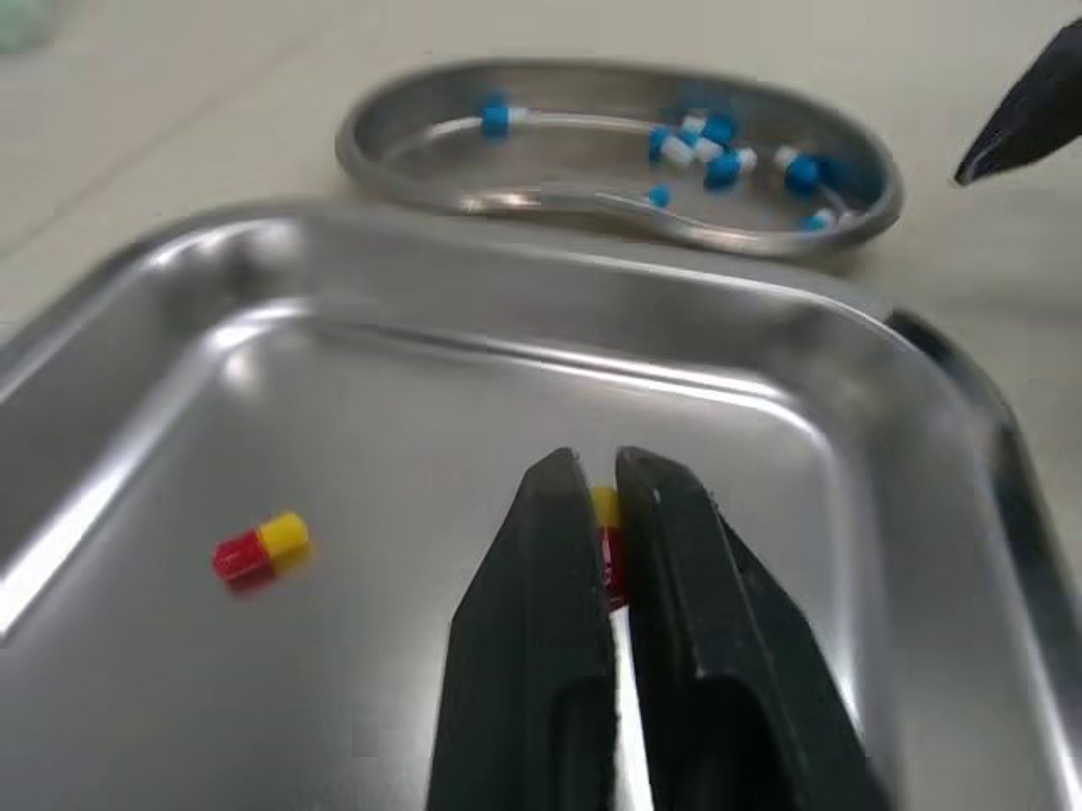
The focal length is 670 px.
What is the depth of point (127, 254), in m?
0.17
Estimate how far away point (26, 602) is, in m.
0.13
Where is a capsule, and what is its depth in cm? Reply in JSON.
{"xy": [267, 549], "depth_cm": 13.3}
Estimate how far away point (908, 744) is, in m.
0.12
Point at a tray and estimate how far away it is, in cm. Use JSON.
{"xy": [494, 136], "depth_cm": 26.3}
